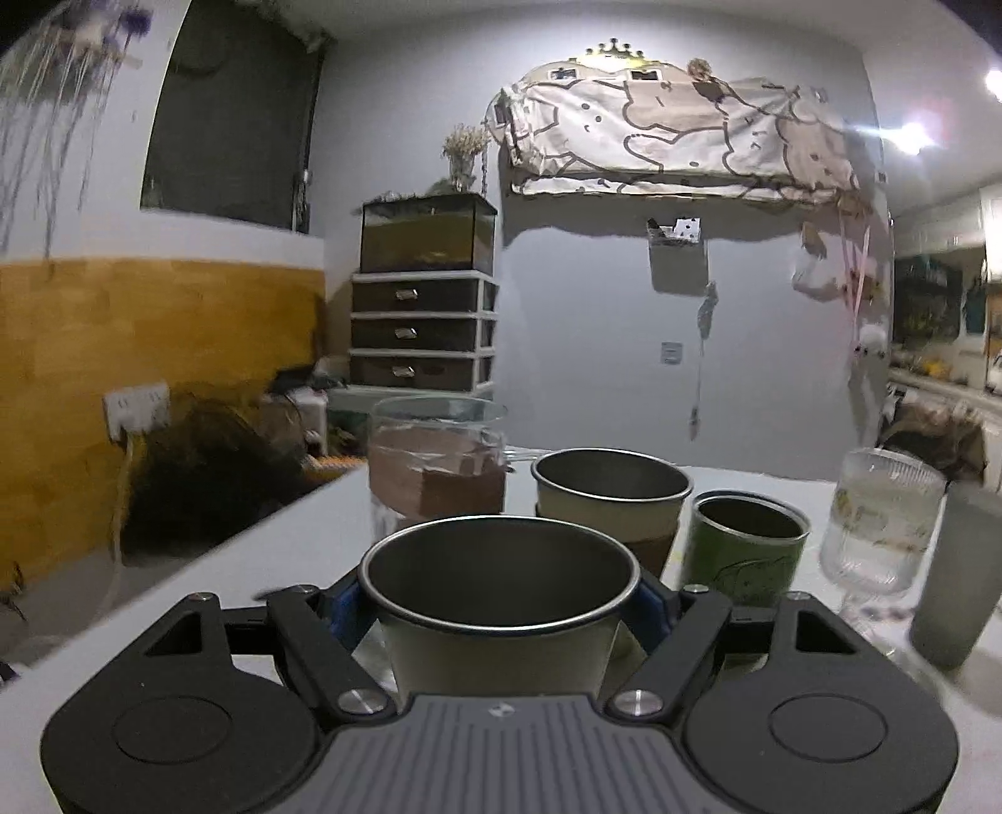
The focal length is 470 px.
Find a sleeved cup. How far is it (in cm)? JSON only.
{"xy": [611, 508], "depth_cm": 20.9}
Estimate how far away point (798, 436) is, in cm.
106.3
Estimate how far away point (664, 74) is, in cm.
88.2
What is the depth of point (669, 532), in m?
0.22
